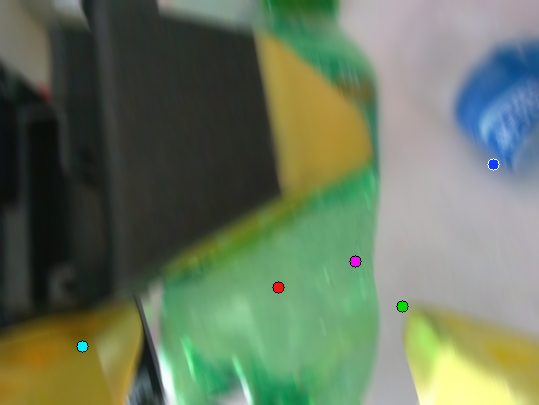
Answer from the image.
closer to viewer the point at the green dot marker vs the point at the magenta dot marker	the point at the magenta dot marker
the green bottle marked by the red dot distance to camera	8 centimetres
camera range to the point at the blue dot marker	22 centimetres
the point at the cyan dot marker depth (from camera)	7 centimetres
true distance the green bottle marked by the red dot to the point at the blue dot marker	21 centimetres
